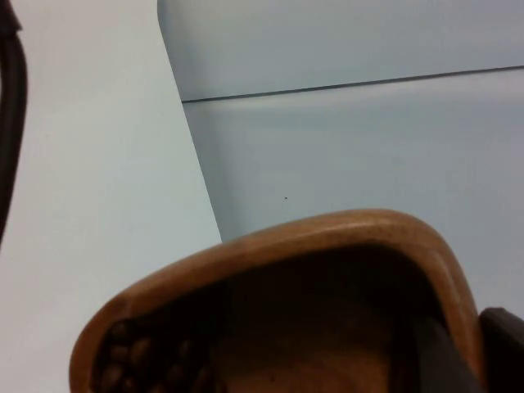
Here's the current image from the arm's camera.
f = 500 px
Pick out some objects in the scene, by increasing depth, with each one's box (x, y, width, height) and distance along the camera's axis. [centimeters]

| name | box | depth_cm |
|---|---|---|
| brown coffee bean | [111, 322, 20, 20] | 12.7 |
| brown coffee bean | [110, 346, 20, 17] | 12.8 |
| brown coffee bean | [100, 364, 24, 29] | 12.9 |
| brown coffee bean | [130, 337, 21, 31] | 13.0 |
| brown coffee bean | [178, 339, 15, 21] | 14.1 |

